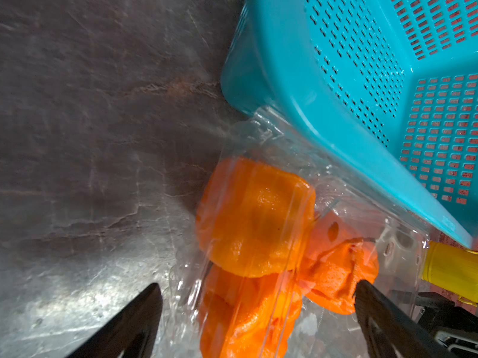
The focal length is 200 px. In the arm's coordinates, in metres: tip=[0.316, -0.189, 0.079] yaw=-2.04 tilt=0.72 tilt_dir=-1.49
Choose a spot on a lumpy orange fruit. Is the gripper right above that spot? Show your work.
Lumpy orange fruit: at (250, 310)
Where the gripper would land: (245, 278)
Offset right in the picture: about 0.001 m
Offset up in the picture: about -0.016 m
Picture right, in the arm's axes = (cos(yaw), sin(yaw)) = (cos(-2.04), sin(-2.04)) = (-0.452, -0.892)
Picture up, in the arm's axes = (-sin(yaw), cos(yaw)) = (0.892, -0.452)
Move = offset right * picture right + offset up * picture up = 0.001 * (-0.452, -0.892) + (-0.016) * (0.892, -0.452) = (-0.015, 0.006) m
New position = tip + move = (0.316, -0.189) + (-0.015, 0.006) = (0.301, -0.183) m
Length of the move = sqrt((-0.015)^2 + 0.006^2) = 0.016 m
Lined up (within 0.02 m)? 0.016 < 0.02, so yes
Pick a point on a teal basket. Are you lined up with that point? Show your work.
Teal basket: at (387, 77)
Where the gripper would land: (245, 278)
Offset right in the picture: about 0.261 m
Offset up in the picture: about 0.156 m
Picture right, in the arm's axes = (cos(yaw), sin(yaw)) = (cos(-2.04), sin(-2.04)) = (-0.452, -0.892)
Picture up, in the arm's axes = (-sin(yaw), cos(yaw)) = (0.892, -0.452)
Move = offset right * picture right + offset up * picture up = 0.261 * (-0.452, -0.892) + 0.156 * (0.892, -0.452) = (0.021, -0.303) m
New position = tip + move = (0.316, -0.189) + (0.021, -0.303) = (0.337, -0.492) m
Length of the move = sqrt(0.021^2 + (-0.303)^2) = 0.304 m
Lined up (within 0.02 m)? 0.304 >= 0.02, so no
